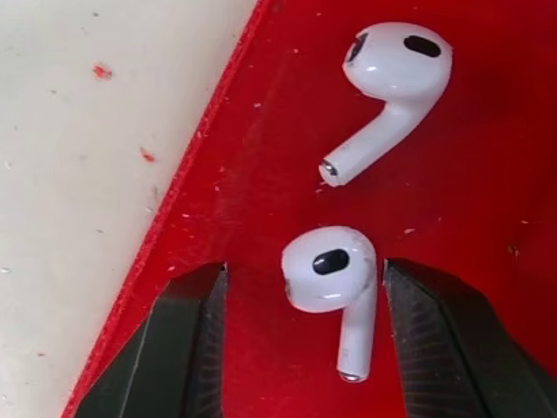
Q: Need to know the nearer one: point [170, 368] or the red tray @ [530, 221]. Use a full sentence.
A: Out of point [170, 368] and the red tray @ [530, 221], closest to the camera is point [170, 368].
Q: How far are the red tray @ [530, 221] and point [218, 379] from each other in inches? Use a full sentence.
A: The estimated distance from point [218, 379] to the red tray @ [530, 221] is 3.3 inches.
Q: Which of these is closer to the viewer: point [218, 379] or point [356, 104]? Use a full sentence.
A: Of point [218, 379] and point [356, 104], the lower depth value goes to point [218, 379].
Q: What's the range from the camera to point [38, 143] in inches? Use a full sentence.
A: By my estimate, point [38, 143] is 4.3 inches from the camera.
Q: Please tell me the depth of point [101, 350] as seen from the camera. Answer in inches. Use a full sentence.
A: The estimated depth of point [101, 350] from the camera is 4.4 inches.
Q: What's the depth to point [556, 184] in inches? Use a full sentence.
A: The distance from the camera to point [556, 184] is 4.8 inches.
Q: How far would I have to move to get from point [556, 184] to point [101, 350] in a straight line in inches? Use a full sentence.
A: The distance from point [556, 184] to point [101, 350] is 4.2 inches.
